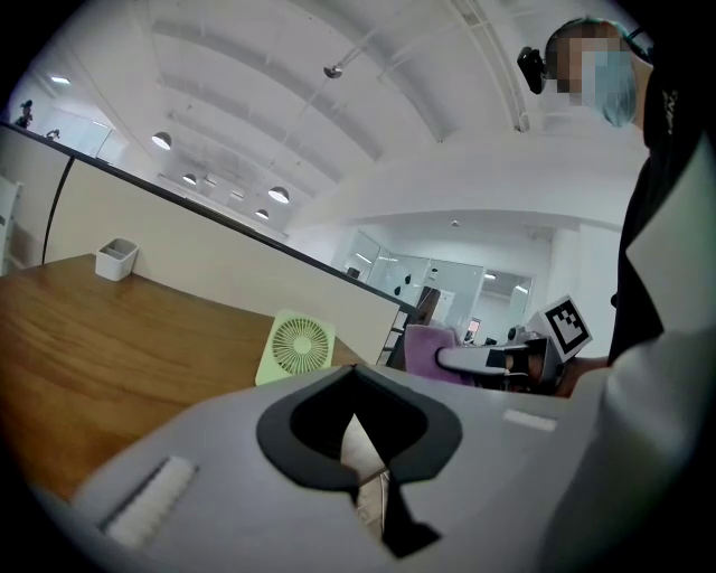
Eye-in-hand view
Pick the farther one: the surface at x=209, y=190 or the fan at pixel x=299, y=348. The surface at x=209, y=190 is the farther one.
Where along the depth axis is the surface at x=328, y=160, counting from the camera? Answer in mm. The camera is 3521 mm from the surface at x=328, y=160.
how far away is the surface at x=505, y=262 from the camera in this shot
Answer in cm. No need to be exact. 267 cm from the camera.
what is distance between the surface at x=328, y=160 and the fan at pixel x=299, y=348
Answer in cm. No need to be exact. 452 cm
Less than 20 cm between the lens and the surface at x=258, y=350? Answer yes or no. No.
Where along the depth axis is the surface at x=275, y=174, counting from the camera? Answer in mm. That's 4100 mm.
